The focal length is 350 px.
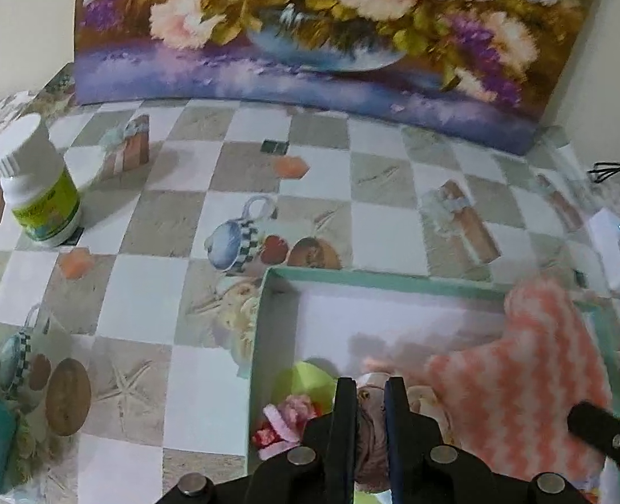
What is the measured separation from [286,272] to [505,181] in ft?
0.959

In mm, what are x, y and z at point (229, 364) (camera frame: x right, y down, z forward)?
(-53, 70, 212)

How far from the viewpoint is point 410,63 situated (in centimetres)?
34.1

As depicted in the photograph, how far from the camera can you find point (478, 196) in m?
0.330

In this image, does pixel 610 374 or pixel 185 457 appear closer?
pixel 185 457

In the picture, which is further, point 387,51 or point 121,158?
point 387,51

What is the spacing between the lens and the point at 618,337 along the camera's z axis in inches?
10.25

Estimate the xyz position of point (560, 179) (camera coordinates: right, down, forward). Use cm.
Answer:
(34.4, -11.6, 39.5)

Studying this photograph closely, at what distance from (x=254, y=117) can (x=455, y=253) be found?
0.249 m

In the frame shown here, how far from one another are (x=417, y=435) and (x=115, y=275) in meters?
0.240

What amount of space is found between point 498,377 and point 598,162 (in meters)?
0.584

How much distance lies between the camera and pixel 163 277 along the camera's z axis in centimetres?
24.2

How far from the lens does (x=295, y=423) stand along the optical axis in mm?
165

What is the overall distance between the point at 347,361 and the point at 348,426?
0.458 ft

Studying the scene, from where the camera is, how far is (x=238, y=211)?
0.282 metres

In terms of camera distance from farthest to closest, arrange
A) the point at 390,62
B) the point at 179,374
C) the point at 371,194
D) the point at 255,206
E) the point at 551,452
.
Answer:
the point at 390,62, the point at 371,194, the point at 255,206, the point at 179,374, the point at 551,452

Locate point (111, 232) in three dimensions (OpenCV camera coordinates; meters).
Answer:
(-0.166, -0.021, 0.259)

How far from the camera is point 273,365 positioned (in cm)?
21.2

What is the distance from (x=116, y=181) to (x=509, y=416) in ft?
1.159

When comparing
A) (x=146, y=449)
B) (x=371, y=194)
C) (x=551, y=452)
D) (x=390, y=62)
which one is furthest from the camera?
(x=390, y=62)

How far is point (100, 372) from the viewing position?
0.197m

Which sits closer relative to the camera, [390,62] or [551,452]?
[551,452]

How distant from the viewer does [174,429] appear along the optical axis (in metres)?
0.184
